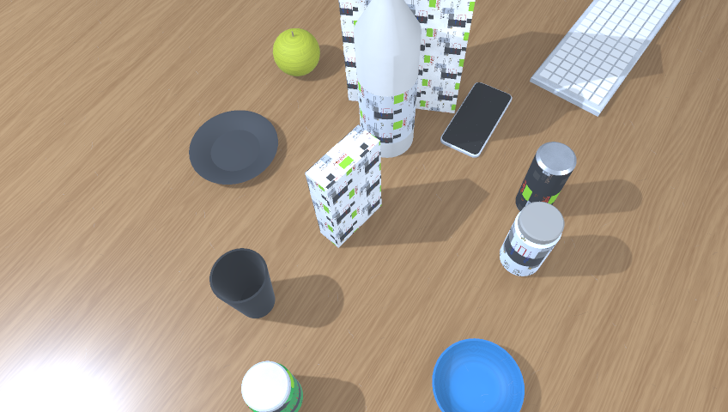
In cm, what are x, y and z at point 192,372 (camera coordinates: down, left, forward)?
(22.7, 23.4, 71.3)

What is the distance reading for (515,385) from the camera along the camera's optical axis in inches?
26.42

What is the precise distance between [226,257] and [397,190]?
11.58 inches

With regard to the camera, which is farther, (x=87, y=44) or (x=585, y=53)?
(x=87, y=44)

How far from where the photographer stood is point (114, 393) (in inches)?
27.70

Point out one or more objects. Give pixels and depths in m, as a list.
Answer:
- cup [243,282]: 0.744 m
- bowl [477,378]: 0.691 m
- jar [271,389]: 0.601 m
- plate [233,147]: 0.878 m

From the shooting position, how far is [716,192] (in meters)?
0.809

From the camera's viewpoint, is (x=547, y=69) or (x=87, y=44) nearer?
(x=547, y=69)

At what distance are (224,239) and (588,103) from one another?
0.638m

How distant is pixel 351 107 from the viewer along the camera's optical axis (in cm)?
91.3

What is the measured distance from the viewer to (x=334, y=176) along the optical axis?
641 millimetres

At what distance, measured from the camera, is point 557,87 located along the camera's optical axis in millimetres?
899

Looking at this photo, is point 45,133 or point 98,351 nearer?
point 98,351

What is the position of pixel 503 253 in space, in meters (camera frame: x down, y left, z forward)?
(0.068, -0.198, 0.744)

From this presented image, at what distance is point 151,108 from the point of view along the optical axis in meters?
0.929

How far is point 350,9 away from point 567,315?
0.526 metres

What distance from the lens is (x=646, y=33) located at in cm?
94.5

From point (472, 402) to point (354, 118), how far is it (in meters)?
0.488
